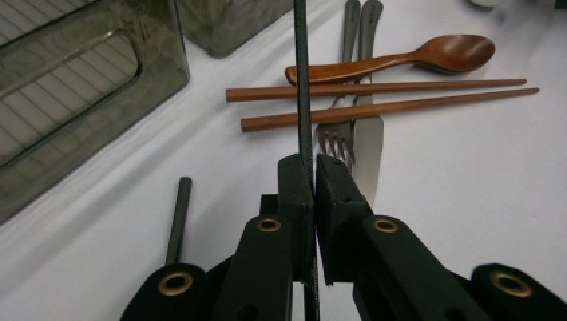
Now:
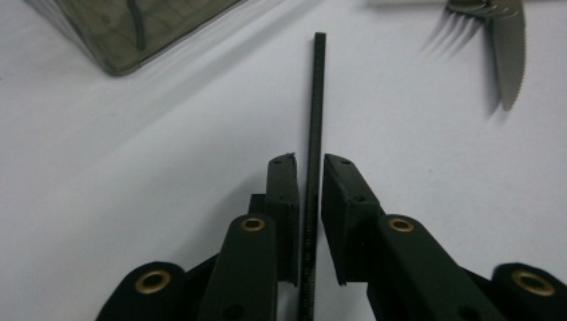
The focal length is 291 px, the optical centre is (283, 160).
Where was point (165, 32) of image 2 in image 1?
[18, 197]
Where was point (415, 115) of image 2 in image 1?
hidden
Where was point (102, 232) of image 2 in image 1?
out of view
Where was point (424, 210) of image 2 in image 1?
out of view
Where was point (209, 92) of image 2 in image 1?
[67, 254]
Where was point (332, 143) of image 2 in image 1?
hidden
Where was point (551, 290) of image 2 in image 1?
on the gripper
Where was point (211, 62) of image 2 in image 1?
[75, 215]
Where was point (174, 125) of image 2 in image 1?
[23, 299]
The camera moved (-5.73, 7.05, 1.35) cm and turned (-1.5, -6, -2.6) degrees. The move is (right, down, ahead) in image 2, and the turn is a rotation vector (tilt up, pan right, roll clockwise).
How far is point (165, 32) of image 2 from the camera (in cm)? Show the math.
Same point in image 1: (18, 197)
Lens distortion: small
Without the rotation = (18, 197) rotated by (1.5, 6, 2.6) degrees = (68, 176)
Shift in y = 176 - 32 = 144 px
Pixels from centre = 176 - 160 = 16 px
Depth = (focal length * move down - pixels from centre * move ahead) / shift = (291 * 7.05 - 16 * 1.35) / 144 = (2051.55 - 21.6) / 144 = 2029.95 / 144 = 14.1 cm
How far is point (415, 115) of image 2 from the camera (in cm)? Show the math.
Same point in image 1: hidden, so can't triangulate
Estimated depth ≈ 14.2 cm
